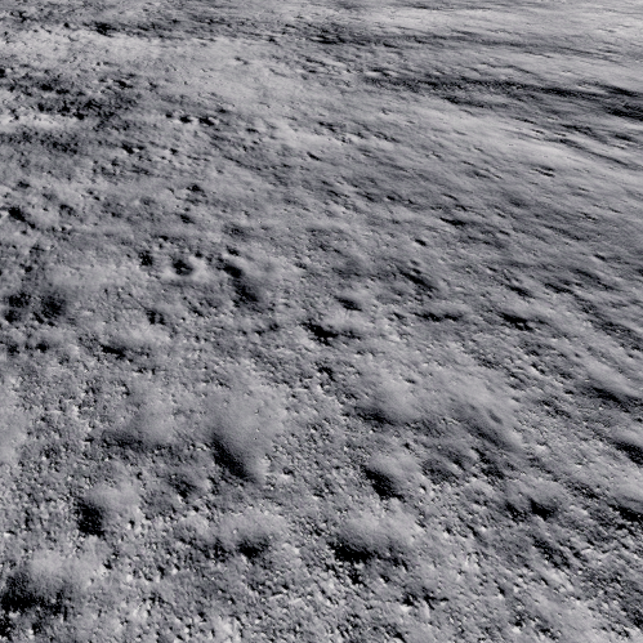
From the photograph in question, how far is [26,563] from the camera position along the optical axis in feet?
18.7

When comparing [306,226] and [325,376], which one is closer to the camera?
[325,376]

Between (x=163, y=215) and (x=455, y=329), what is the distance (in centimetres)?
887

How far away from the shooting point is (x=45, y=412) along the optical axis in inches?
290

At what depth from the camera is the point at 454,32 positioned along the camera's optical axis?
120 ft

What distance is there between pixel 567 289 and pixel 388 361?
5.03 meters

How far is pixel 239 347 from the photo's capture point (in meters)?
8.33

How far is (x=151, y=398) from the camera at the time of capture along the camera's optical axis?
7.50m

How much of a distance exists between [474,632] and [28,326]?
946 centimetres

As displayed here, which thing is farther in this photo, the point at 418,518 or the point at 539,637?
the point at 418,518

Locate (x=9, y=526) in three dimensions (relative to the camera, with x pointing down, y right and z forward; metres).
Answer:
(2.76, -4.20, 6.04)

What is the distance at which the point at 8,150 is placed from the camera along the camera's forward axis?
15.9m

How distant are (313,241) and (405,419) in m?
5.83

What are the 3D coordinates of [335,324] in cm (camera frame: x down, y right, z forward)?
(4, 33, 874)

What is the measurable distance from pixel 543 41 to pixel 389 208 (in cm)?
3451

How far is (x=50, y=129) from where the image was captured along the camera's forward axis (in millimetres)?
17531

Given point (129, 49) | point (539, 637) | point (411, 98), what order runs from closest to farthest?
point (539, 637)
point (411, 98)
point (129, 49)

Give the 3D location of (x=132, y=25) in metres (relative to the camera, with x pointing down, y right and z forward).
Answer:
(-26.79, -16.96, 37.62)

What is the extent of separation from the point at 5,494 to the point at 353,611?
17.0ft

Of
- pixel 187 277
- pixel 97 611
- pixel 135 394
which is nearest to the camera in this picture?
pixel 97 611

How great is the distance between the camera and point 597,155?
1535cm

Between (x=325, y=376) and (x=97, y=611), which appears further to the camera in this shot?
(x=325, y=376)

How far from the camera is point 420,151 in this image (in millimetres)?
15695
